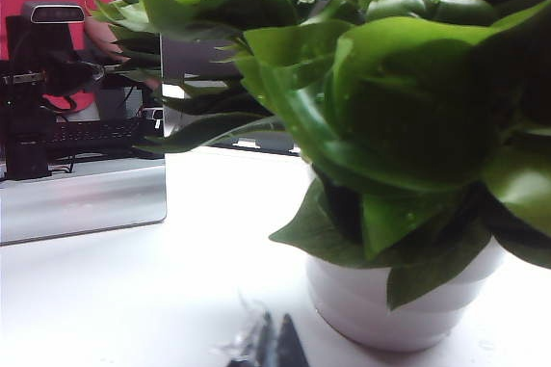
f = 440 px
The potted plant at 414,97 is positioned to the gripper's right.
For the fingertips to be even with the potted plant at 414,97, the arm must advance 6.0 centimeters.
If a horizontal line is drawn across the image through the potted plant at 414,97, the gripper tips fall below it.
